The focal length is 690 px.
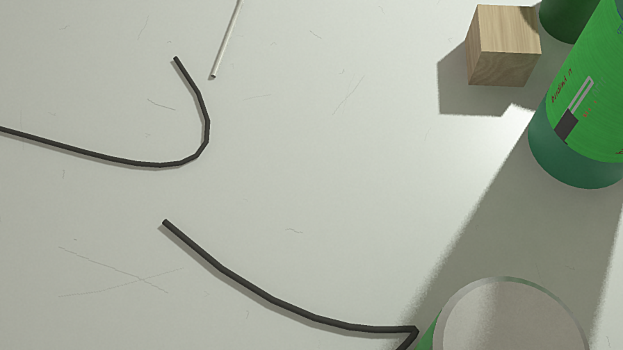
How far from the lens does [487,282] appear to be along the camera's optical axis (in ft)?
1.099

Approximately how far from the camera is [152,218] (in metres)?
0.464

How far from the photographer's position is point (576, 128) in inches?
17.04

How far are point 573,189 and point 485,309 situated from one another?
7.43 inches

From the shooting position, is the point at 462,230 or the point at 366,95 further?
the point at 366,95

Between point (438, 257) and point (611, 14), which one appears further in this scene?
point (438, 257)

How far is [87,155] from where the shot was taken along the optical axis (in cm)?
48.2

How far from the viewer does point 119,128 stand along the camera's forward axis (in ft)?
1.623

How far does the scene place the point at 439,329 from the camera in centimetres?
32.6

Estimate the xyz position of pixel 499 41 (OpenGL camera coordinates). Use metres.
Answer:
(0.131, 0.093, -0.484)

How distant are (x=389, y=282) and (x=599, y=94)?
17.1 cm

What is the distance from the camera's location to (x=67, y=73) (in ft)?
1.688

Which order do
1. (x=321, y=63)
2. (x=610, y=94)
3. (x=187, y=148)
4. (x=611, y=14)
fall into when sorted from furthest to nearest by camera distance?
(x=321, y=63), (x=187, y=148), (x=610, y=94), (x=611, y=14)

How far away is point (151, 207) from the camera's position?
0.468 m

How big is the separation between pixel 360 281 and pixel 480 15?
208 mm

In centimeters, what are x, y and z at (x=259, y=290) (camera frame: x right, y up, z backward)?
(-3.3, -7.3, -43.9)

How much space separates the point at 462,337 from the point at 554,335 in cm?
4.3
